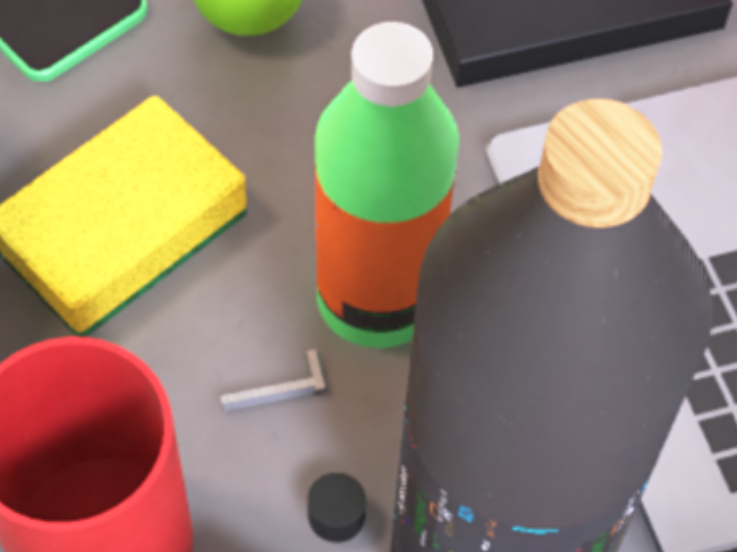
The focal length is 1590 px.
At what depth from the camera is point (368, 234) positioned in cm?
65.2

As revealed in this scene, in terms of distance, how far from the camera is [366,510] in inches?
27.39

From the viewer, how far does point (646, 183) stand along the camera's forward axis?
413mm

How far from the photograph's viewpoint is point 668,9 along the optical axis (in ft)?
2.672

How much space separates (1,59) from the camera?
2.679 ft

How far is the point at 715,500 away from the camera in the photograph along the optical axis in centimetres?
69.1

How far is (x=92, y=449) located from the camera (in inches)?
27.17

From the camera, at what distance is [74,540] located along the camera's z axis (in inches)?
22.73
